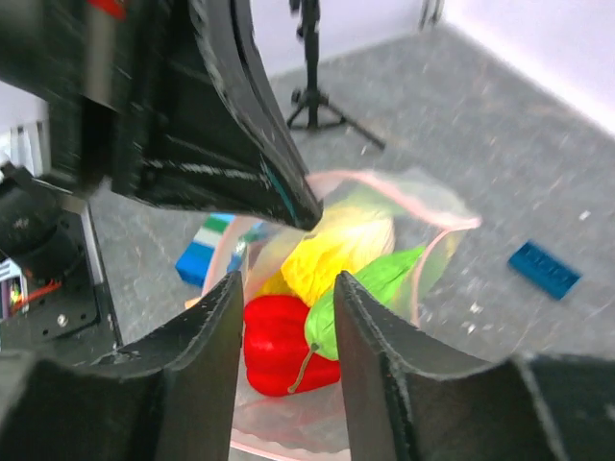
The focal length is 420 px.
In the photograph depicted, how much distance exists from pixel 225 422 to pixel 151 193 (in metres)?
0.096

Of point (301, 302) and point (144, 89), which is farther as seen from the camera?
point (301, 302)

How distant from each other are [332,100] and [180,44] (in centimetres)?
57.2

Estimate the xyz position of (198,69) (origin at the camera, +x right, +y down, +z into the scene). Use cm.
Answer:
(-3.4, -5.1, 12.9)

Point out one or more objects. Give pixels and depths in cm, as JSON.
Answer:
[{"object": "food", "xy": [277, 351], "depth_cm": 29.9}]

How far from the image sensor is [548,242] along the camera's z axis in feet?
1.618

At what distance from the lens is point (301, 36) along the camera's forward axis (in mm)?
510

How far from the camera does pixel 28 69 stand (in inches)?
4.56

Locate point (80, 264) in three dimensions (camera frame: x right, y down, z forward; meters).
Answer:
(-0.268, 0.040, 0.478)

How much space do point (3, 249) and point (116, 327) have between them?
135 millimetres

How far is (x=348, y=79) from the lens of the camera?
0.704 meters

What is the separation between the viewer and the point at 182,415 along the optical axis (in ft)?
0.210

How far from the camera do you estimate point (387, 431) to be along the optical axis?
6.5cm

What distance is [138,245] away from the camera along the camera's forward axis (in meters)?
0.505

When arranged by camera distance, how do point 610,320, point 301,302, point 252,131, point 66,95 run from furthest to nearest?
point 610,320 → point 301,302 → point 252,131 → point 66,95

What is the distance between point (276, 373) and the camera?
301 millimetres

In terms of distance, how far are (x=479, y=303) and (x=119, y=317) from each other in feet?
1.282
